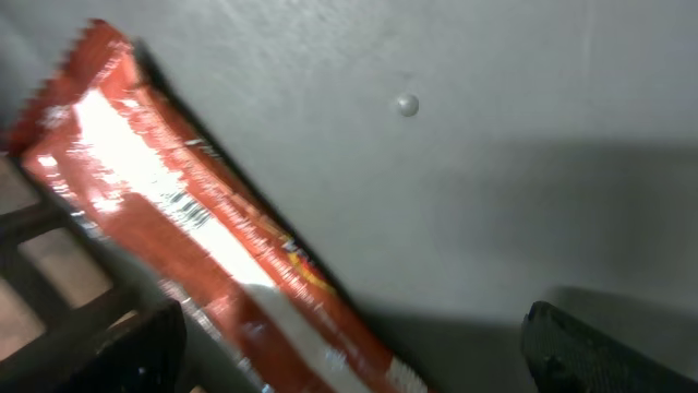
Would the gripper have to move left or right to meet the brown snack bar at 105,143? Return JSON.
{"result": "left"}
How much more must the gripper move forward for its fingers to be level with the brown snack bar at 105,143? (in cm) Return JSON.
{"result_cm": 3.3}
